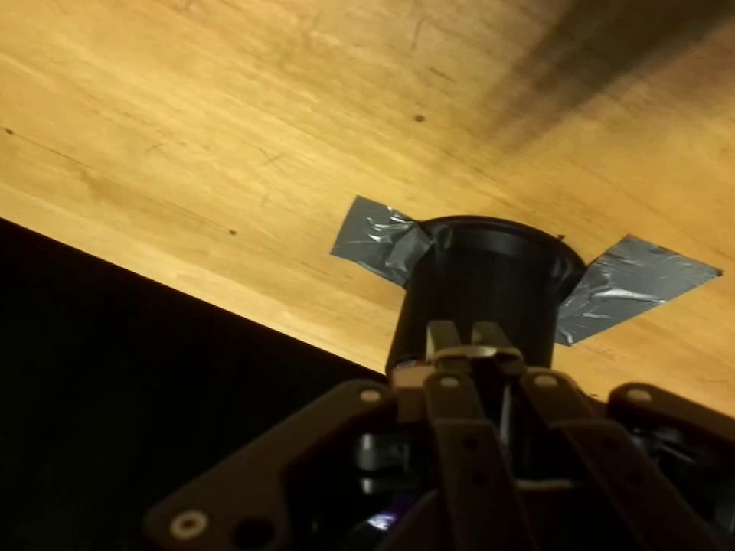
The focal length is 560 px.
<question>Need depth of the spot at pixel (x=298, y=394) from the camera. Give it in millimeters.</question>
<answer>approx. 721 mm</answer>
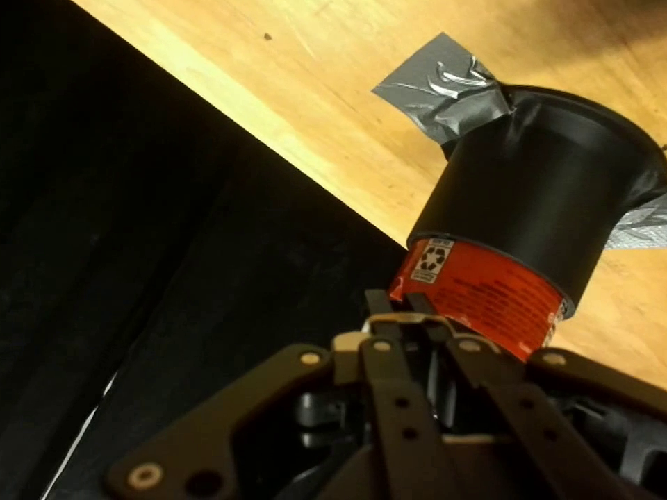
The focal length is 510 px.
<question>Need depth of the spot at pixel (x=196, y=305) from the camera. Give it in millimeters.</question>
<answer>approx. 667 mm</answer>
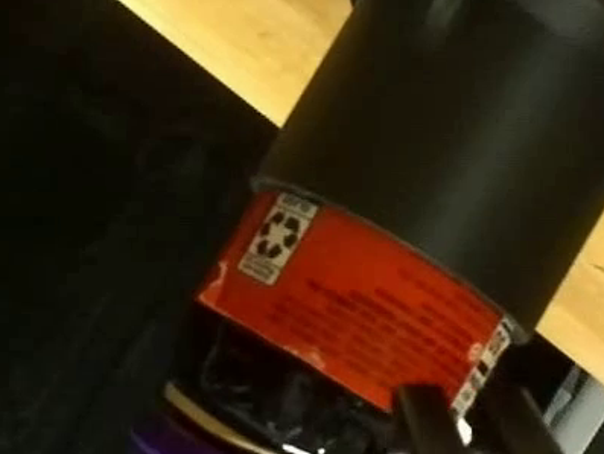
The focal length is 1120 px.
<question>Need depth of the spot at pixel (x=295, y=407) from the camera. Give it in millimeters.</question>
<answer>approx. 242 mm</answer>
